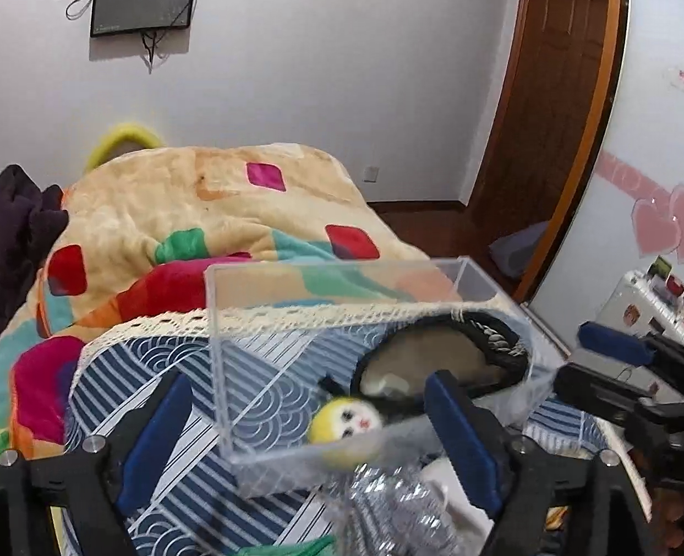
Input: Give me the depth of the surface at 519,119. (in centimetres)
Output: 177.6 cm
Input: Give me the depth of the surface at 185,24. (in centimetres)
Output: 90.9 cm
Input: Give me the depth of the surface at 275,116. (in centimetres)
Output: 141.7 cm
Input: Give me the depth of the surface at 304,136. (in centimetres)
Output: 155.5 cm
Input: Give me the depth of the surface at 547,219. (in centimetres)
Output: 175.2 cm
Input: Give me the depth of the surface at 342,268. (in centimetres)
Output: 30.0 cm
